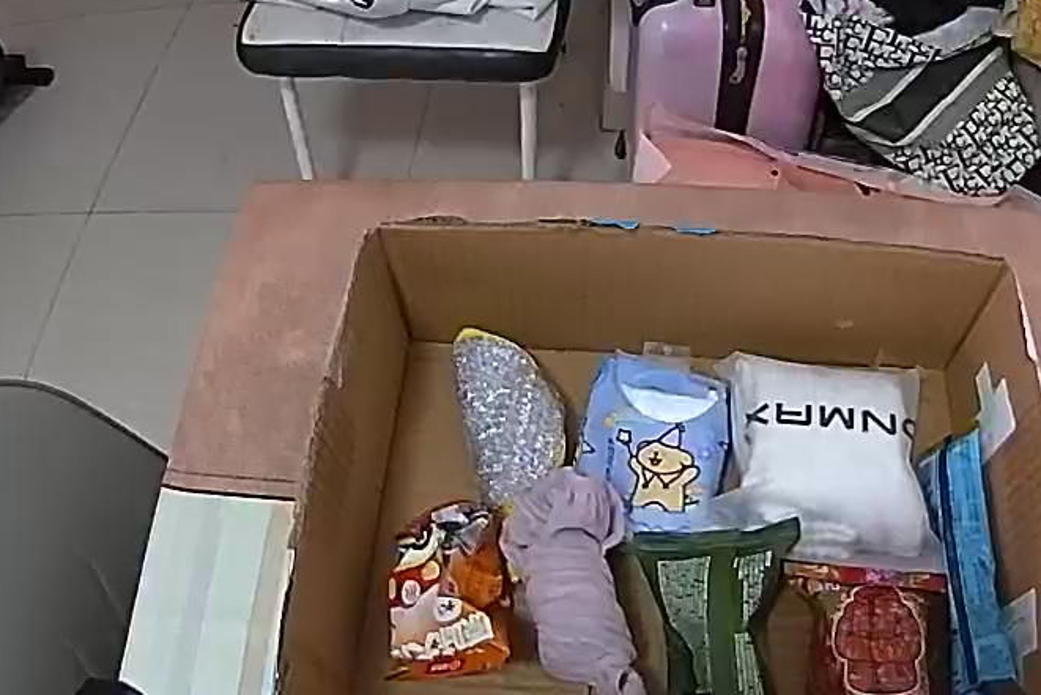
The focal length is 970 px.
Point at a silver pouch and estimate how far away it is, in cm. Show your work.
Location: (501, 407)
Edge pixels: (461, 425), (561, 398)
Size in pixels = sqrt((561 - 461)^2 + (425 - 398)^2) = 104 px
Physical size: about 5.3 cm
Depth = focal length * physical size / size in pixels = 970 * 5.3 / 104 = 49.4 cm
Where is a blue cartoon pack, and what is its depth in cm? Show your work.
Location: (659, 438)
Edge pixels: (635, 531), (674, 365)
Size in pixels = sqrt((674 - 635)^2 + (531 - 365)^2) = 171 px
Physical size: about 8.9 cm
Depth = focal length * physical size / size in pixels = 970 * 8.9 / 171 = 50.5 cm
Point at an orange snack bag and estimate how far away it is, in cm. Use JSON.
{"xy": [446, 596], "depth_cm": 43.5}
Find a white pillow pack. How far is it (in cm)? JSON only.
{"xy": [832, 446], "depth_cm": 45.2}
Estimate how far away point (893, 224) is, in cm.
59.8
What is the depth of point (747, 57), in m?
1.068
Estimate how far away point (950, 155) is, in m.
1.077
